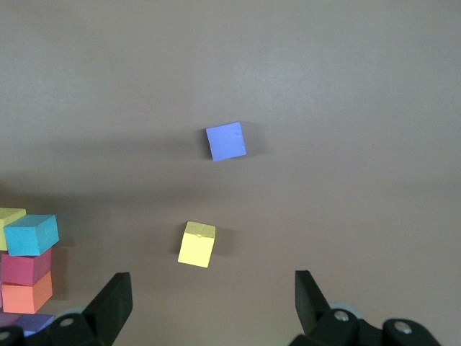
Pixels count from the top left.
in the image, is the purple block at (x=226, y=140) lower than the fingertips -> No.
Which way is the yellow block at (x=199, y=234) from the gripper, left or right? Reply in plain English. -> Compared with the jaws, the yellow block at (x=199, y=234) is off to the left.
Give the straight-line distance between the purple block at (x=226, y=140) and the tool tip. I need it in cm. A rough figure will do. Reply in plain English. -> Straight-line range from the fingertips to the purple block at (x=226, y=140): 34 cm.
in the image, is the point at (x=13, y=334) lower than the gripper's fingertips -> Yes.
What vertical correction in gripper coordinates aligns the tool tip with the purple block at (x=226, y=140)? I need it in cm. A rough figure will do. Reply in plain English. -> For the arm to point straight at the purple block at (x=226, y=140), its up/down shift in the tool frame is 8 cm up.
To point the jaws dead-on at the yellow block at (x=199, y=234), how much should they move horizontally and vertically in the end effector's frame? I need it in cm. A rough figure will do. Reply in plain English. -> To line the gripper up with the yellow block at (x=199, y=234) in its own frame, it should move 5 cm to the left and 10 cm down.
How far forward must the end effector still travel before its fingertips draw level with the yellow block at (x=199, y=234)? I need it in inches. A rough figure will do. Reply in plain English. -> The axial distance from the jaws to the yellow block at (x=199, y=234) is 14 in.
